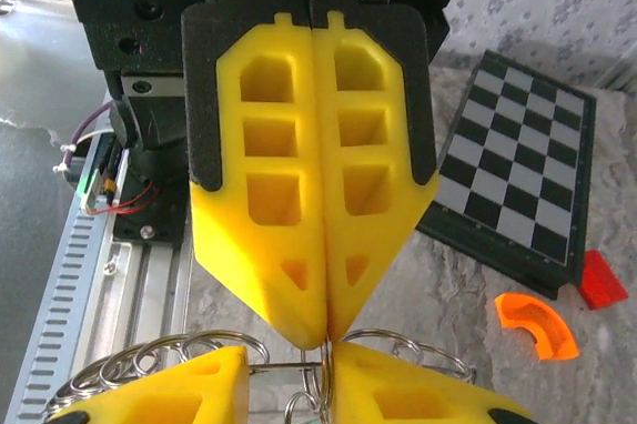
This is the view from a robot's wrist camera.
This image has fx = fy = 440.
Please work out how wide the red block located at (600, 289) is.
40 millimetres

The red block located at (600, 289) from the checkerboard located at (515, 171), distance?
160 millimetres

Tell me the distance between the camera and the red block located at (600, 289).
472 millimetres

In this picture, how far from the camera is the checkerboard located at (515, 171)?
534 millimetres

